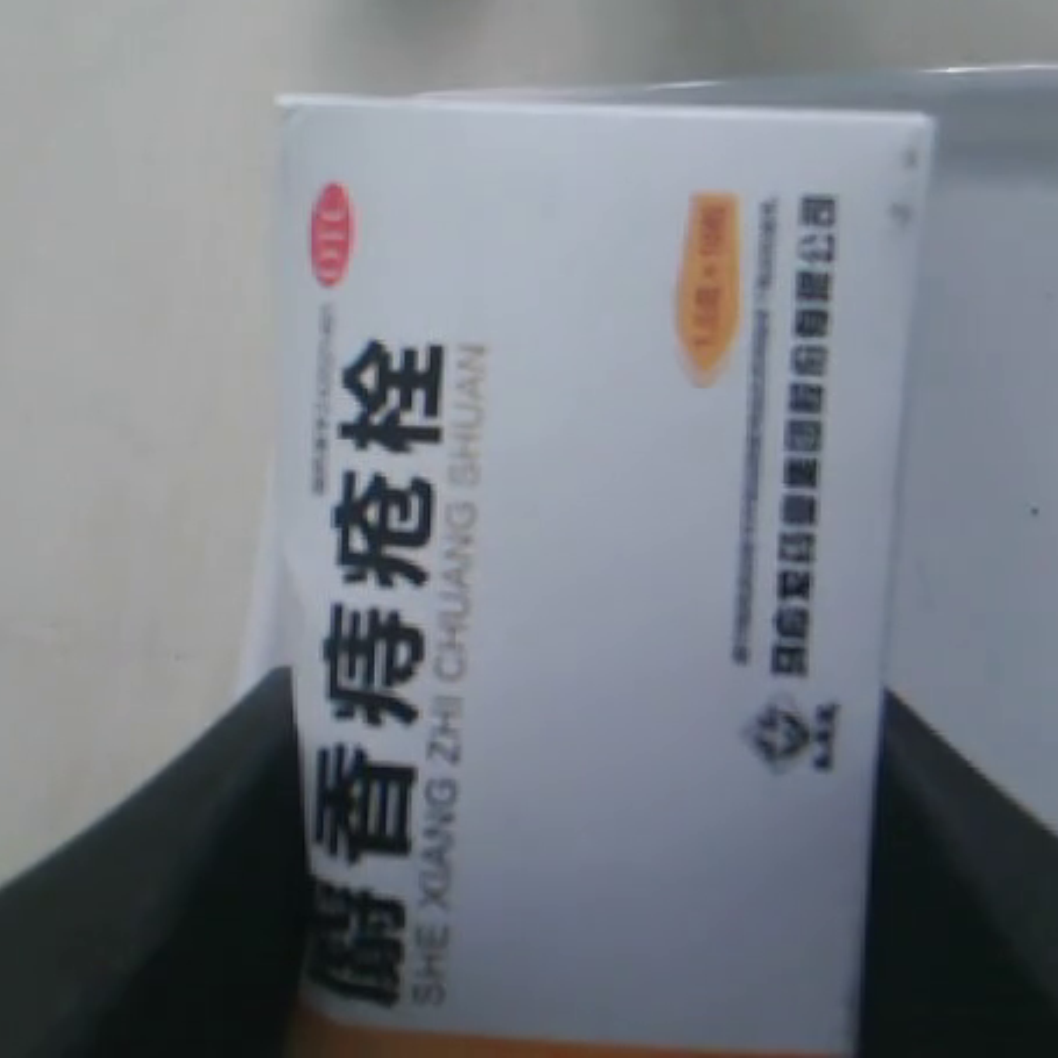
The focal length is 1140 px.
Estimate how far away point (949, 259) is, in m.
0.244
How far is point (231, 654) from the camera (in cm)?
27.6
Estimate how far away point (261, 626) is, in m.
0.274
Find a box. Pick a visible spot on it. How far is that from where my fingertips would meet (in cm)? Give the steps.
Where the fingertips would meet: pixel (588, 753), depth ≈ 12.0 cm
Box: pixel (594, 342), depth ≈ 8.9 cm
Forward = object depth − fingertip depth = 8.9 − 12.0 = -3.1 cm
Right of the fingertips ≈ 0.0 cm
Down from the fingertips ≈ -4.0 cm
Straight-line distance = √(forward² + right² + down²) = √((-3.1)² + 0.0² + (-4.0)²) = 5.1 cm
